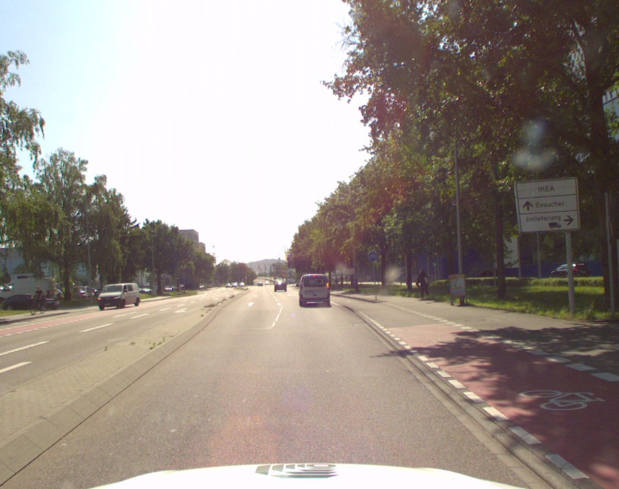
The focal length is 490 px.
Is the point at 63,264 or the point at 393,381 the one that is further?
the point at 63,264

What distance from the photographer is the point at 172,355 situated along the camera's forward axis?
9663 mm

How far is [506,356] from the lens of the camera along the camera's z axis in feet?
27.5

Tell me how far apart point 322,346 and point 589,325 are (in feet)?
19.5

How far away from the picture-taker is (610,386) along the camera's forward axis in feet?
19.7

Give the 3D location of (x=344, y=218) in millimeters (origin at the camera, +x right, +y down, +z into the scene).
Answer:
(3466, -2511, 50627)

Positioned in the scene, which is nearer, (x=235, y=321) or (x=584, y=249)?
(x=235, y=321)

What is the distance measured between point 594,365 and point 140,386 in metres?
6.53

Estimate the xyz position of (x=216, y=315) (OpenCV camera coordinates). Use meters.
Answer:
(-4.10, 3.08, 21.26)

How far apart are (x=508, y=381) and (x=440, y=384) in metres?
0.88

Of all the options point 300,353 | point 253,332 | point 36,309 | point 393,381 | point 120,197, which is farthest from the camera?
point 120,197

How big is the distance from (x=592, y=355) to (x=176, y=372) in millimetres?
6677

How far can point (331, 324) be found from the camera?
1639 cm

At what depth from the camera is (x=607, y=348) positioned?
837cm

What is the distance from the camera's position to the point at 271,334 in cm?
1342

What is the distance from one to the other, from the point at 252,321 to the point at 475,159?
9004 millimetres

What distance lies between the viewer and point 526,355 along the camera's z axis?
8.40 m

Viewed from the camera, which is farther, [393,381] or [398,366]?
[398,366]

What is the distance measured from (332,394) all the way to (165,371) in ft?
10.3

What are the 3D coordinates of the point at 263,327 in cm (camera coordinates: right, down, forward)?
(-146, 262, 1535)

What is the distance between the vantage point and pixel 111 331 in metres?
16.3

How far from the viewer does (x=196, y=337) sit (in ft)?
42.6

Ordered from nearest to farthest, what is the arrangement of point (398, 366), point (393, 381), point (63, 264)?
point (393, 381), point (398, 366), point (63, 264)
